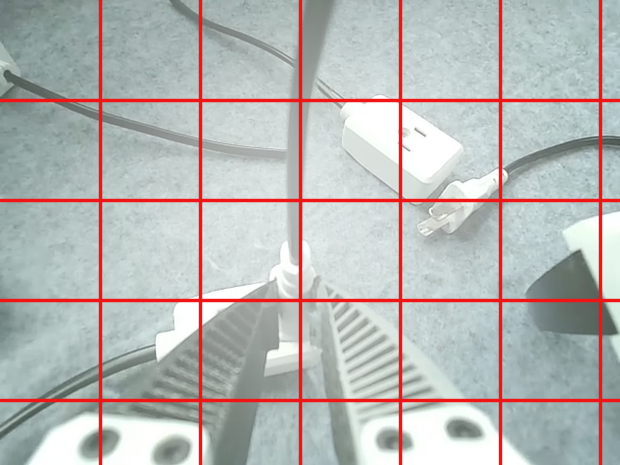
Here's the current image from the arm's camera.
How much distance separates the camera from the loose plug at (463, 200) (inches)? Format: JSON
{"result_in": 6.9}
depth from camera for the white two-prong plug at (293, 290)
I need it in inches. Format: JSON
{"result_in": 4.9}
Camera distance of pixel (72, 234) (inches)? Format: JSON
{"result_in": 6.6}
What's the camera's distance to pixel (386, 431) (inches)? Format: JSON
{"result_in": 3.0}
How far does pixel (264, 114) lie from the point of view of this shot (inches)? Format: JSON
{"result_in": 7.9}
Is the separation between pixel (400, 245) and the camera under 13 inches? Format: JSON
{"result": true}
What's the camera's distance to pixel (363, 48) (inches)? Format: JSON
{"result_in": 8.9}
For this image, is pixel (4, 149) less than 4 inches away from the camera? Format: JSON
{"result": false}
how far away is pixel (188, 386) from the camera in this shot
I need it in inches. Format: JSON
{"result_in": 3.5}
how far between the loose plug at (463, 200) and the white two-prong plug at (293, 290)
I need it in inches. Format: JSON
{"result_in": 3.5}
